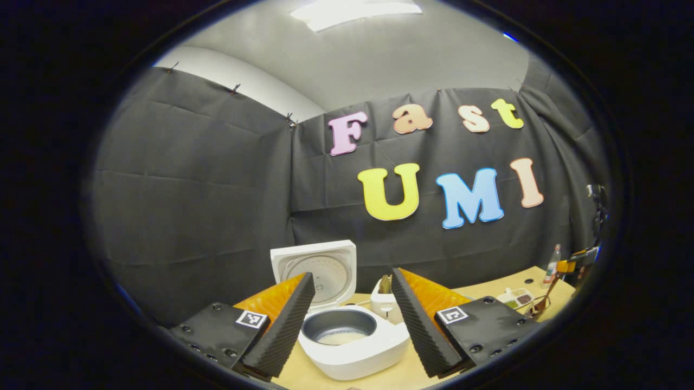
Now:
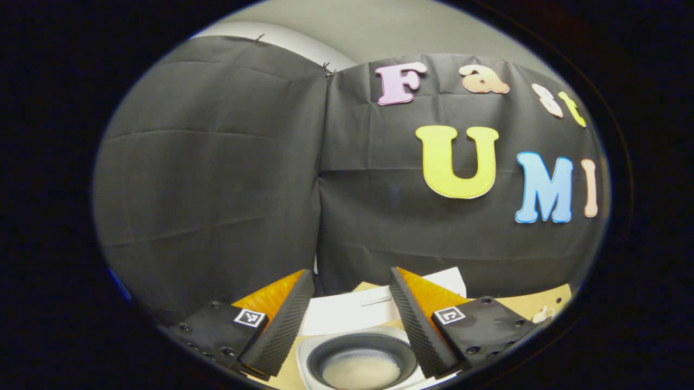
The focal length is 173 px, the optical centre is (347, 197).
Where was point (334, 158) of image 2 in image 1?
[301, 202]
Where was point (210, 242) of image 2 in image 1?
[215, 268]
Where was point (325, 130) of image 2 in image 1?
[291, 178]
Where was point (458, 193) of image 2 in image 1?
[392, 216]
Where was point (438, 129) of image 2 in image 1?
[373, 172]
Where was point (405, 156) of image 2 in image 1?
[352, 195]
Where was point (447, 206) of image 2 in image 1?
[388, 226]
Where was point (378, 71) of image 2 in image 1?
[330, 124]
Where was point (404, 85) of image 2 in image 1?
[350, 136]
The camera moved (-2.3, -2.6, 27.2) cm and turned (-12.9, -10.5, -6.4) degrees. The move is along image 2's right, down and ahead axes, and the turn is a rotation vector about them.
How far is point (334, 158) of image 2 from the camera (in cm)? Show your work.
Match in image 1: (301, 202)
Lens distortion: small
Without the rotation = (301, 202) rotated by (12.9, 10.5, 6.4) degrees = (335, 160)
Disparity in y = 160 - 158 = 2 px, too small to triangulate
Depth by eye ≈ 87.2 cm
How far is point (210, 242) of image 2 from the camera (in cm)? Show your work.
Match in image 1: (215, 268)
Lens distortion: too large to triangulate
Depth by eye ≈ 48.2 cm
